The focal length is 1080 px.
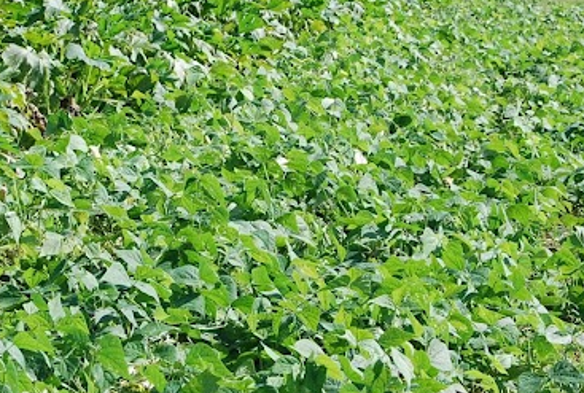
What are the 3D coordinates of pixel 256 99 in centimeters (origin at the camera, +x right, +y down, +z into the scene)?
(-22, -62, 683)

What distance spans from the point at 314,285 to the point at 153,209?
914 mm

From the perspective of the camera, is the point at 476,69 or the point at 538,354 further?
the point at 476,69

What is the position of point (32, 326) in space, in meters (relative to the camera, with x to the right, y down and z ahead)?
(-0.76, 0.38, 3.19)

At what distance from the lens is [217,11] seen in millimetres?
8924

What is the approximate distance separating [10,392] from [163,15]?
5718 mm

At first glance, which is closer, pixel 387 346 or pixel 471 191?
pixel 387 346

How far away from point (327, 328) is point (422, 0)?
1123 centimetres

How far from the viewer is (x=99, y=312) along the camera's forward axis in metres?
3.38

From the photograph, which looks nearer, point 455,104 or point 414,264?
point 414,264

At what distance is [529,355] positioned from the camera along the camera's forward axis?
12.5 ft

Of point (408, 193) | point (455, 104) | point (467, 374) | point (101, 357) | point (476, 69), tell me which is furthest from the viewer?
point (476, 69)

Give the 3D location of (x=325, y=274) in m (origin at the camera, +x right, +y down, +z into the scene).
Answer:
(0.12, 0.29, 4.05)

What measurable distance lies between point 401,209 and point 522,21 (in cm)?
878

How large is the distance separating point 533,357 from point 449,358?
48 cm

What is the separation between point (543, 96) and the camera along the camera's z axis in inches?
327

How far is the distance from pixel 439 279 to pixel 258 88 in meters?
3.13

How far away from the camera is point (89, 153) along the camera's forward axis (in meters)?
5.12

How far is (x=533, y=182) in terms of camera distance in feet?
19.5

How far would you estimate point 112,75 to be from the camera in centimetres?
677

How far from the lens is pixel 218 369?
3004 mm

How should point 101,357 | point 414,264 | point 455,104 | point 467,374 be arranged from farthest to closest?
point 455,104, point 414,264, point 467,374, point 101,357

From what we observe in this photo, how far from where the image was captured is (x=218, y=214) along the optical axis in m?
4.29
